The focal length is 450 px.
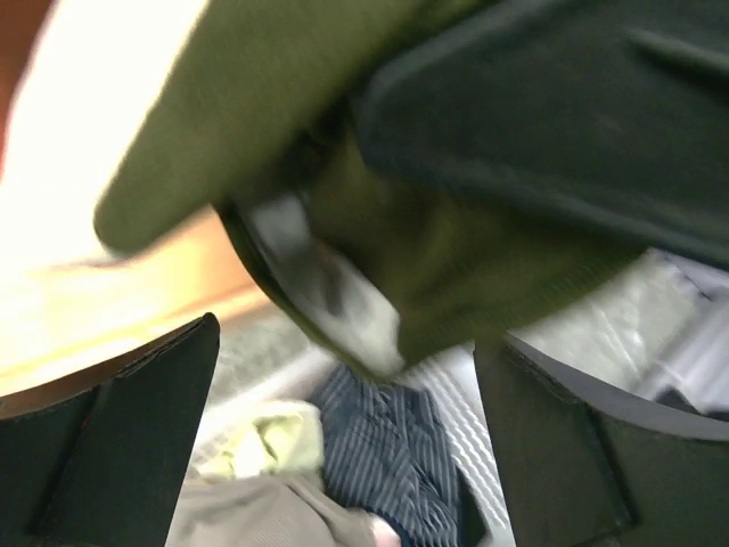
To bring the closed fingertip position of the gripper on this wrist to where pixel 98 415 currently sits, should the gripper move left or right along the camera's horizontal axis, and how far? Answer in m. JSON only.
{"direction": "left", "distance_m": 0.044}

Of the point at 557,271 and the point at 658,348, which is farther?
the point at 658,348

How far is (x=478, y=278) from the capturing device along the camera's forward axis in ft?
0.26

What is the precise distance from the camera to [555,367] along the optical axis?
0.332 feet

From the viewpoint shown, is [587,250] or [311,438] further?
[311,438]

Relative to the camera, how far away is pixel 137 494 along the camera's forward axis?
9.8cm

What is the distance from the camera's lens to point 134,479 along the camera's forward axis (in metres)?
0.10

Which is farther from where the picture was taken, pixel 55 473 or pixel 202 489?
pixel 202 489

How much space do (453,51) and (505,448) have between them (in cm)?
10.1

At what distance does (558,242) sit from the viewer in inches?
2.78

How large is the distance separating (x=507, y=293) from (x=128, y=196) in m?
0.07

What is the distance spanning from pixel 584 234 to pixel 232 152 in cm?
5.4

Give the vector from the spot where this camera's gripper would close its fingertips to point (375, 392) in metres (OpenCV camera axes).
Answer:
(0.017, 0.082, 0.233)

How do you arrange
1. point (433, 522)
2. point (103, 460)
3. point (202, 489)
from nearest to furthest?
1. point (103, 460)
2. point (202, 489)
3. point (433, 522)

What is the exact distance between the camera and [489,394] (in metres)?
0.13

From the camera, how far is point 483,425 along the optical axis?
36.7 centimetres

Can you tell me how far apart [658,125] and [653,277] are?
0.62m

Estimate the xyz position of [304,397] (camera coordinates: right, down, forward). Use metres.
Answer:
(-0.046, 0.095, 0.352)

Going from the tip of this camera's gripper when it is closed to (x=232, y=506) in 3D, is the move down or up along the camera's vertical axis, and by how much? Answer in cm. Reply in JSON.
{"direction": "down", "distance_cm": 13.8}

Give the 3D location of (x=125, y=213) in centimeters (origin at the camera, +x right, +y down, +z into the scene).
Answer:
(-3.9, -1.0, 7.4)

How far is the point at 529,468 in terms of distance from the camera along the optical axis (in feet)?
0.33

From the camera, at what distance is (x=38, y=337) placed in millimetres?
392

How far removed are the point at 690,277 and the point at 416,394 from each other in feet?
1.53

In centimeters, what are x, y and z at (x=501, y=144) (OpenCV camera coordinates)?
(1.7, -1.6, 5.5)

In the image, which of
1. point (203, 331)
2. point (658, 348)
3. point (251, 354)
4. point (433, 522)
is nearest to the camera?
point (203, 331)

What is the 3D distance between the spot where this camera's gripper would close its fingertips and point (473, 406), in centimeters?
25.5

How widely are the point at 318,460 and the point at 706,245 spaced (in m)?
0.32
